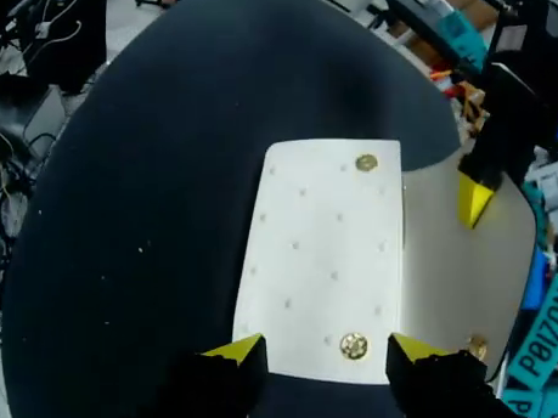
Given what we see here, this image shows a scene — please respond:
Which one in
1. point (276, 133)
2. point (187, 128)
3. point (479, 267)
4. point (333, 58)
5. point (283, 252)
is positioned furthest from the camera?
point (333, 58)

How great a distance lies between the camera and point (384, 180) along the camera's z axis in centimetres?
20.3

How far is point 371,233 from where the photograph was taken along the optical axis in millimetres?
188

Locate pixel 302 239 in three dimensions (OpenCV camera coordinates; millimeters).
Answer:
(19, 25, 207)

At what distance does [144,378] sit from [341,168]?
0.863 ft

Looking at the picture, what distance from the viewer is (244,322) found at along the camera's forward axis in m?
0.192

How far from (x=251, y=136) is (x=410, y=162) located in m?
0.280

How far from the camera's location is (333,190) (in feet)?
0.709

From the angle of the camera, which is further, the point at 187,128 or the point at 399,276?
the point at 187,128

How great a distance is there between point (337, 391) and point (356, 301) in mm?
156

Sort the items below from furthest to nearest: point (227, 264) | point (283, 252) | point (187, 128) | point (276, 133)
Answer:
point (276, 133)
point (187, 128)
point (227, 264)
point (283, 252)

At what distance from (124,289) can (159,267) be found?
0.040 m

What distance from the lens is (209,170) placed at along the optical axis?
10.13 inches

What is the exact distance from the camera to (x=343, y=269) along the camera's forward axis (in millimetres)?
184

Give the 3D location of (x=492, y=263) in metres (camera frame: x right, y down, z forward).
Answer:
(0.144, 0.033, 0.128)

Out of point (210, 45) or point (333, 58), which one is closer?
point (210, 45)

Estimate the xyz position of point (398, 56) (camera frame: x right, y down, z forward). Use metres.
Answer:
(0.277, -0.404, 0.525)

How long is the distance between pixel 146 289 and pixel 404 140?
44.6 cm

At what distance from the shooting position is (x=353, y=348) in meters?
0.154

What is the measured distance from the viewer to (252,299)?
0.653ft

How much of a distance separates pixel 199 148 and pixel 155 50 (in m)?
0.175

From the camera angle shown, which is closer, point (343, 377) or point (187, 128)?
point (343, 377)

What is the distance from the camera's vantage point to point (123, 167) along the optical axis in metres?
0.222
